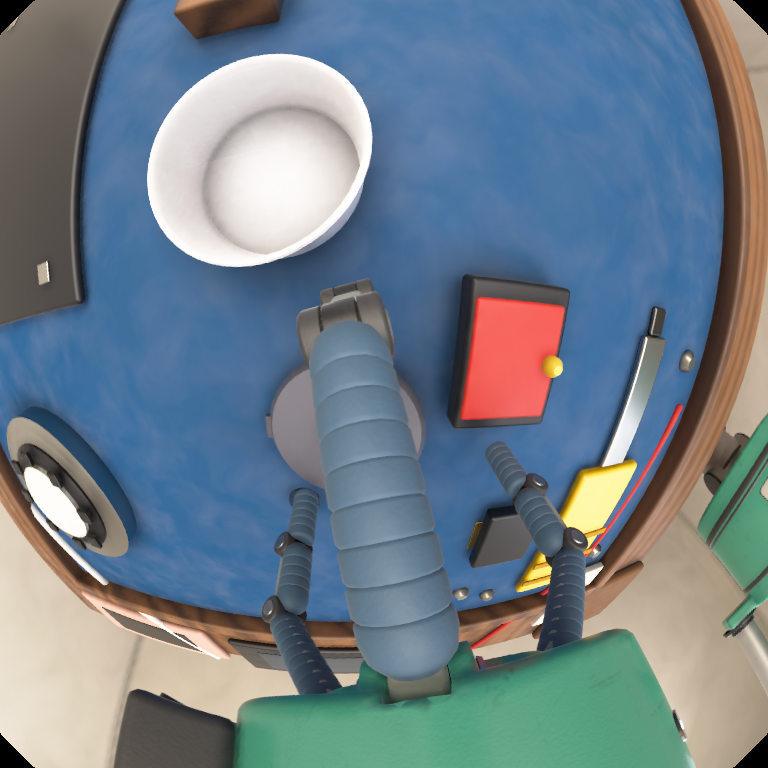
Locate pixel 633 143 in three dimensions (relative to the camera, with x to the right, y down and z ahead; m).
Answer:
(0.184, -0.177, 0.128)

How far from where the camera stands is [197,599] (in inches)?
11.64

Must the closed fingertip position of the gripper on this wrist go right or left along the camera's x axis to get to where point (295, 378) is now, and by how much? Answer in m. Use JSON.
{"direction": "left", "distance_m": 0.053}

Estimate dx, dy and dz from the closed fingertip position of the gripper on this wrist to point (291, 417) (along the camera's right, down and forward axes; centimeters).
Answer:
(-5.8, -0.6, 0.8)

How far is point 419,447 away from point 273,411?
0.091 metres

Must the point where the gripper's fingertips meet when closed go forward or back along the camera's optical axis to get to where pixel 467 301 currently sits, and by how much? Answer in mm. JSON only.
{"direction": "back", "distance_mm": 20}

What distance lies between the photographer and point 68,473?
169mm

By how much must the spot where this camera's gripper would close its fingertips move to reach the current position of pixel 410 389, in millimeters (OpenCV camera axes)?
(13, -23, 3)

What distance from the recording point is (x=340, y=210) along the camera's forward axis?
9.9 cm

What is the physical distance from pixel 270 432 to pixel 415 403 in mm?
94

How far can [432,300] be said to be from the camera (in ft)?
0.561

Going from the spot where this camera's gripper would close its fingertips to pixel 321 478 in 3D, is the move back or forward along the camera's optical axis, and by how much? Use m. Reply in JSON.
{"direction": "forward", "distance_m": 0.024}

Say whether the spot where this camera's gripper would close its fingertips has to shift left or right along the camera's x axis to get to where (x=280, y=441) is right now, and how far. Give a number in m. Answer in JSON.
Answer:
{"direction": "left", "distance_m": 0.068}

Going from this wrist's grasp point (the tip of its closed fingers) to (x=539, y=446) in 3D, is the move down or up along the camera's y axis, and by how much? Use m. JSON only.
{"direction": "down", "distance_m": 0.024}

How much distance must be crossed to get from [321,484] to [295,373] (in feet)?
0.257

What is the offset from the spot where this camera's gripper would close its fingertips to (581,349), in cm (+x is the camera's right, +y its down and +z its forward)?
(13.9, -5.1, 1.9)

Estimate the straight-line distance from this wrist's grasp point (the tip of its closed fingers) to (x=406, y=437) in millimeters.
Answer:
127

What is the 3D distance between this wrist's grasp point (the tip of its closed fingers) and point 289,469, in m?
0.086

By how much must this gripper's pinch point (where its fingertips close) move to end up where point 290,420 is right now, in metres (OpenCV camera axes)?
(-0.059, -0.004, 0.009)

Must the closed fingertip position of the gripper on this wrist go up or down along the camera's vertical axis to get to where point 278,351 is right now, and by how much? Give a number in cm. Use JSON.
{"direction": "up", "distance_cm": 4.5}
